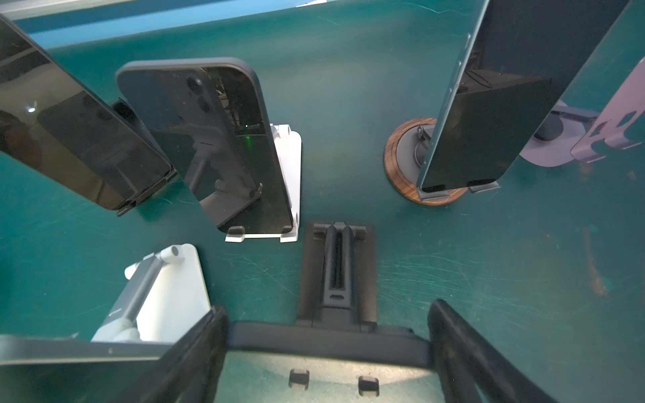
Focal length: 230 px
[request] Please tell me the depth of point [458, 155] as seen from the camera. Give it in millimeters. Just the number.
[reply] 163
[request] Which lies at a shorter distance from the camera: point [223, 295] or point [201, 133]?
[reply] point [201, 133]
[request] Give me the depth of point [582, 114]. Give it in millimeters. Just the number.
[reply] 213
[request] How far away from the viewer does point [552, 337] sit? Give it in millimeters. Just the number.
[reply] 193
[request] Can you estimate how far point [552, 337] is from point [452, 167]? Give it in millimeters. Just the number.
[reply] 168
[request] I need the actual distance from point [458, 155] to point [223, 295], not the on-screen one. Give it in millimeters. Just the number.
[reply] 234
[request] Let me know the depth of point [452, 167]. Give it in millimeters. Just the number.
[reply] 172
